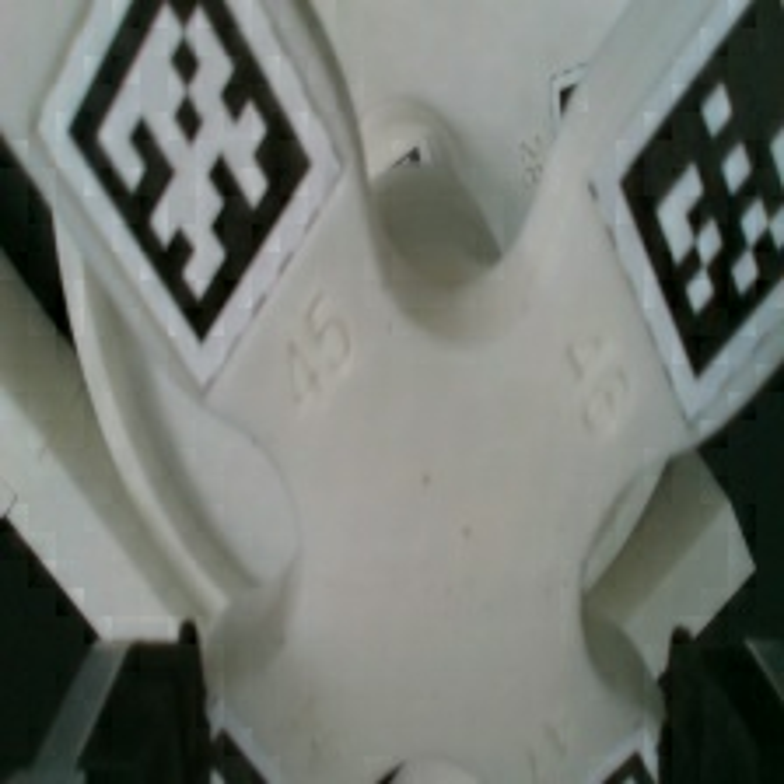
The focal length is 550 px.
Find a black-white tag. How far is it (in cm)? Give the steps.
Location: (197, 148)
Edge pixels: (96, 225), (305, 97)
Size in pixels = sqrt((305 - 96)^2 + (225 - 97)^2) = 245 px
Actual size ≈ 2.6 cm
Distance from the camera = focal length * actual size / size in pixels = 550 * 2.6 / 245 = 5.8 cm
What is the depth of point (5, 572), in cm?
20.2
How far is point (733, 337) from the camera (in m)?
0.070
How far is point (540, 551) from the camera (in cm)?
7.9
